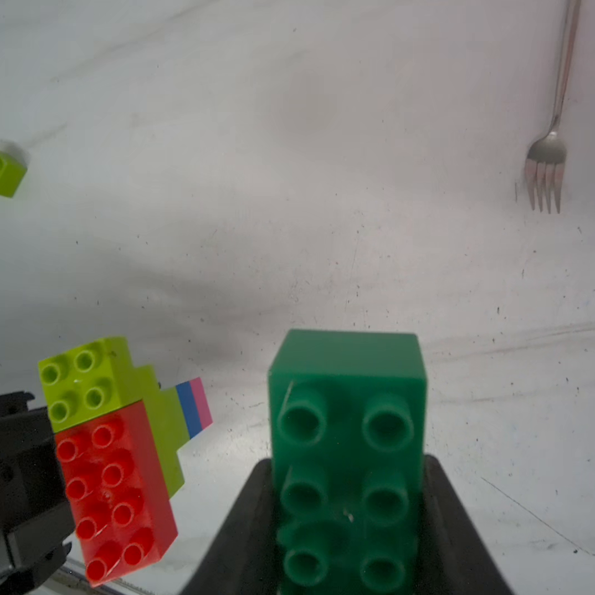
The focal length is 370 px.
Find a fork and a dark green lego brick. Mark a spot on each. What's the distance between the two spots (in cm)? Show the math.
Fork: at (545, 159), depth: about 28.5 cm
Dark green lego brick: at (346, 381), depth: about 7.4 cm
Offset in the image plane: about 18.2 cm
Depth offset = 28.5 - 7.4 = 21.1 cm
Total distance = sqrt(offset in the image plane^2 + depth offset^2) = sqrt(18.2^2 + 21.1^2) = 27.9 cm
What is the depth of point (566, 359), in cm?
27.7
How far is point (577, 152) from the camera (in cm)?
28.4
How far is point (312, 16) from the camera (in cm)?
32.6
